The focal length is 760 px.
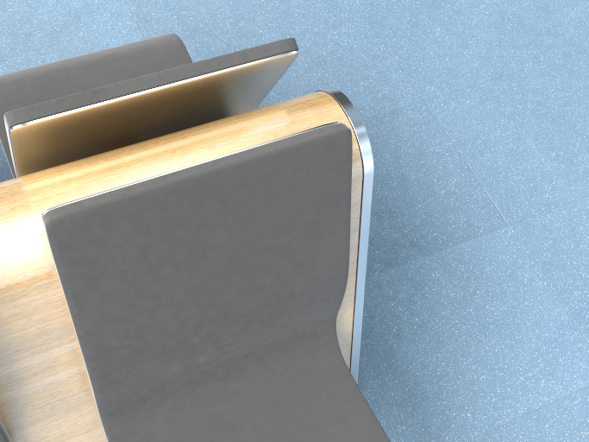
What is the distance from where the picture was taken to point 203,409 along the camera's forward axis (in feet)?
4.76

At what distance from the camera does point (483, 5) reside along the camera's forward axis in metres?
2.74

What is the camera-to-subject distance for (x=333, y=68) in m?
2.49

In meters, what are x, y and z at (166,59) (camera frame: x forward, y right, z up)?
(1.86, -0.31, 0.39)

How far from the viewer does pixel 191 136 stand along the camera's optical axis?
1293mm

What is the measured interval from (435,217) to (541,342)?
0.45 metres

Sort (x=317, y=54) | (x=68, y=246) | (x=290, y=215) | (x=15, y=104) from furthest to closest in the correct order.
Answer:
(x=317, y=54) > (x=15, y=104) > (x=290, y=215) > (x=68, y=246)

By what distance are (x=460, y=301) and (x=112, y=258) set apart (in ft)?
4.04

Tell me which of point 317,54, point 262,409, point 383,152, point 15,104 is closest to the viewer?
point 262,409

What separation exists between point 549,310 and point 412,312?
0.39 metres

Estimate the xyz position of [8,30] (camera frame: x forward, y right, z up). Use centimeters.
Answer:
(237, -90, 60)

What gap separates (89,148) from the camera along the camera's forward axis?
139cm

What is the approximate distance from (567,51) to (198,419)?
192 cm

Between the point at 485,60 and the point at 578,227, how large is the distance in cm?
66

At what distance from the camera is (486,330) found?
81.6 inches

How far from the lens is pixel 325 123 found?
134 cm

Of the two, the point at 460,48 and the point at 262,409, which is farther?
the point at 460,48

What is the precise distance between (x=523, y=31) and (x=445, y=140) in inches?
23.6

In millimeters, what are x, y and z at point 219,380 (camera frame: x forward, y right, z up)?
(1456, -144, -306)

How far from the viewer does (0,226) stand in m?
1.14

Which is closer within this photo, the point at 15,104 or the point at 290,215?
the point at 290,215

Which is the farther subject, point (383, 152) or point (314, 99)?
point (383, 152)

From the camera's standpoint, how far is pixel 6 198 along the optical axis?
1.17 m
